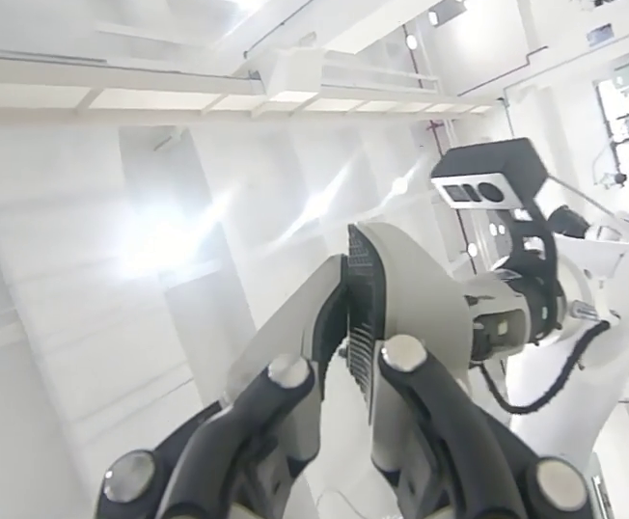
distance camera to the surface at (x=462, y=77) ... 6.88 m
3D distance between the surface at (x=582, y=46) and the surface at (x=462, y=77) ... 1.80 m
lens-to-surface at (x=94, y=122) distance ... 4.23 m
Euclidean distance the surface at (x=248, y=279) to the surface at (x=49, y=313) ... 1.98 m
